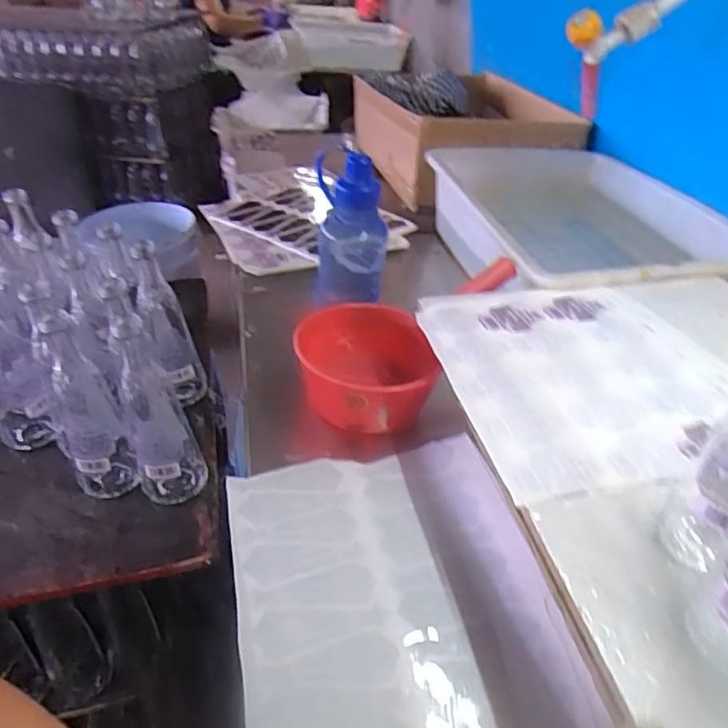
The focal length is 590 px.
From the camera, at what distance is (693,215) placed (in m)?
1.07

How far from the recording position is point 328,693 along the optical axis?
1.430 ft

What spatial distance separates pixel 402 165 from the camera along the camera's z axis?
1.27 meters

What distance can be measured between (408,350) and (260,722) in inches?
17.35

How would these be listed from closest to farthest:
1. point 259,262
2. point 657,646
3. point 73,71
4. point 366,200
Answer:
point 657,646
point 366,200
point 259,262
point 73,71

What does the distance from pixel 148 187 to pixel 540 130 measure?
171.3 centimetres

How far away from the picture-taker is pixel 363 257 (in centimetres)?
86.7

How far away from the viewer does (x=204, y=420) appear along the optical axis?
749 mm

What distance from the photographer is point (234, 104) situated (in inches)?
84.35

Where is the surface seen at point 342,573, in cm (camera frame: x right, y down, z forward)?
(-1.8, 18.2, 51.7)

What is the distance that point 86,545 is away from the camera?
59.9 cm

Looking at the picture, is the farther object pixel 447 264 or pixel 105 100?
pixel 105 100

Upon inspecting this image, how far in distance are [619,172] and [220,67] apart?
5.615 feet

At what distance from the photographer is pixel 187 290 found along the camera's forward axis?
105.8 centimetres

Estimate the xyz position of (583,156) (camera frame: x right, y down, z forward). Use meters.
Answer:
(0.439, -0.417, 1.192)

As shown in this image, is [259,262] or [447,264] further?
[447,264]

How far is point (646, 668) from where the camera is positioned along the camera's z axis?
0.36 m

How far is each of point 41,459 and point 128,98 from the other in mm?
1840

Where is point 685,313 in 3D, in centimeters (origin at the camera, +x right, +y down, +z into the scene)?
(38.3, -6.0, 70.8)

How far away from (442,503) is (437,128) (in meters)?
0.83

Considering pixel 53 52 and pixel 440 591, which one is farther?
pixel 53 52

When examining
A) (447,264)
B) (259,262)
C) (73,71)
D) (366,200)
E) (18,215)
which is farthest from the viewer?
(73,71)

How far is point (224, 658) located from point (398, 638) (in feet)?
1.34
